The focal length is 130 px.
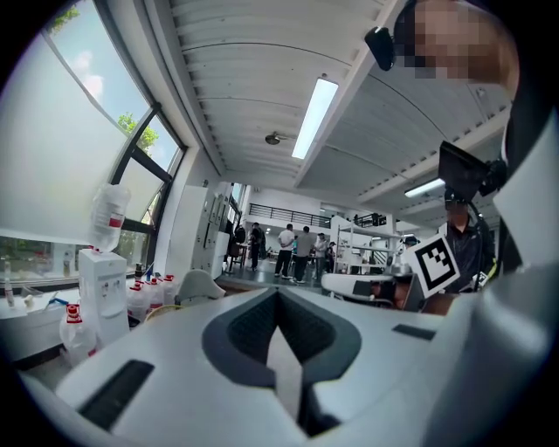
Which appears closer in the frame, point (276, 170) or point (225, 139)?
point (225, 139)

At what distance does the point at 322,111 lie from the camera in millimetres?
1046

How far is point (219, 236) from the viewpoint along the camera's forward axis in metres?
2.538

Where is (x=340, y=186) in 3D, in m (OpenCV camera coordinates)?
(1.575, -0.994, 3.125)

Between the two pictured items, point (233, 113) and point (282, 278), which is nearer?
point (233, 113)

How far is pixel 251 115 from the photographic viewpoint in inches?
60.79

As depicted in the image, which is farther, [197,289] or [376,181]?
[376,181]

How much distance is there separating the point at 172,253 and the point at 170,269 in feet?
0.758

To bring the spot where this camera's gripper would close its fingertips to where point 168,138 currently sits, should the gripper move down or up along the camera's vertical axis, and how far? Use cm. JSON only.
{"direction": "up", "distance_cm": 135.7}

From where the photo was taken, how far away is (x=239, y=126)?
1.743m

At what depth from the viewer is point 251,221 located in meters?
4.768

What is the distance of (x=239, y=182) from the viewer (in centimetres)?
309.9

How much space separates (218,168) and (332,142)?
2365 millimetres

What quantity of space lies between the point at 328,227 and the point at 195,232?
454.5cm

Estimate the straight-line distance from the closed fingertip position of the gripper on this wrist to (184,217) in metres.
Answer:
2.086

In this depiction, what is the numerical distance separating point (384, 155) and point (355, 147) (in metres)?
0.585

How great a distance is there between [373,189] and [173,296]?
447.1 cm

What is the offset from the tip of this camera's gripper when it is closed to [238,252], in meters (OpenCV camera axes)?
(-1.073, 0.674, 3.274)

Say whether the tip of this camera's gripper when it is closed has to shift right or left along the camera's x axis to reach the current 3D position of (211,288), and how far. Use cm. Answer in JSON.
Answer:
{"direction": "left", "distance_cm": 68.7}

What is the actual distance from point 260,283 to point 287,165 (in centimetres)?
273.3

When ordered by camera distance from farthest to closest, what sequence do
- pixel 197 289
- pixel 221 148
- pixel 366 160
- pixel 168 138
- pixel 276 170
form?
pixel 276 170 > pixel 221 148 > pixel 366 160 > pixel 168 138 > pixel 197 289

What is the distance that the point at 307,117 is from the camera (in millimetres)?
1156

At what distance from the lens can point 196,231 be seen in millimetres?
1683

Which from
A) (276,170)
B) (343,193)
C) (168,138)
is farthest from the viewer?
(343,193)

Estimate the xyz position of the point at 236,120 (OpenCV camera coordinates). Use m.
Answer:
(-0.630, -1.583, 1.631)

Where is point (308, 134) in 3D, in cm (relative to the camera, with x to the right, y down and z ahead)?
(36.7, -109.5, 139.8)

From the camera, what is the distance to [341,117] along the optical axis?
1351 millimetres
